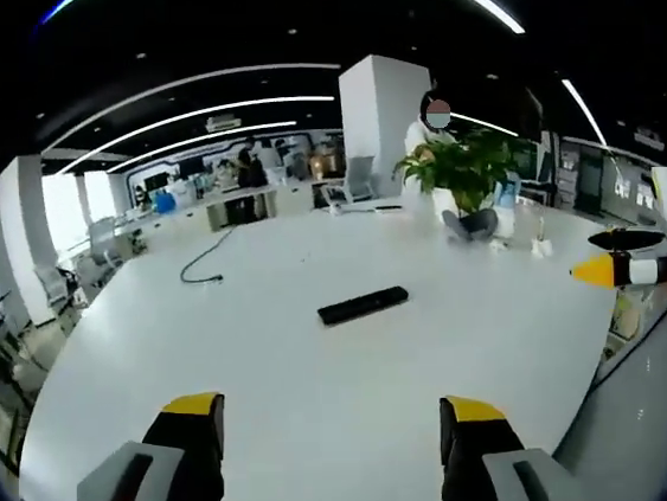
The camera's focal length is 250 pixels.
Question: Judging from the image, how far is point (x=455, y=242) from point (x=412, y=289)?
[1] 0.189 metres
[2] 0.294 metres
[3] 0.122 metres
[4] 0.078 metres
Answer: 2

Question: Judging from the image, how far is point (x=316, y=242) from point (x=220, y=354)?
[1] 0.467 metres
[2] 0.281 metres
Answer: 1

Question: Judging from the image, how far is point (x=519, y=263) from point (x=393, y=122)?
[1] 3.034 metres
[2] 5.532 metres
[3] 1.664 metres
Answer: 1

